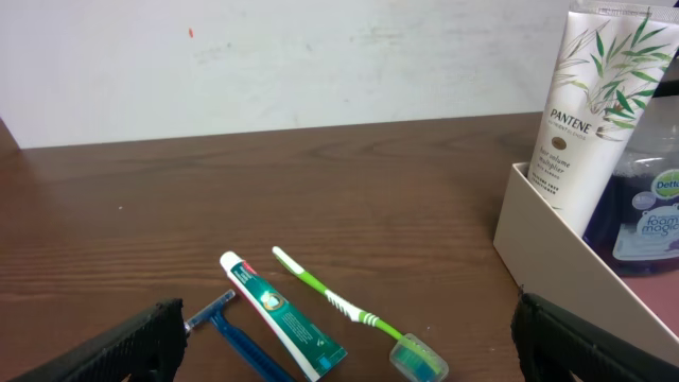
[request] Seen from in front of a backlit sign showing this photo, does the teal toothpaste tube located at 316,353 appear to the left or right of the Pantene tube located at 621,36?
[reply] Left
[request] From the camera's view, would pushing the teal toothpaste tube located at 316,353 on its right side make it slide toward the bottle located at 630,237?
[reply] No
[request] Would a gripper starting at the left edge of the image have less or more risk of hitting the bottle located at 630,237 than one at the right edge?
[reply] Less
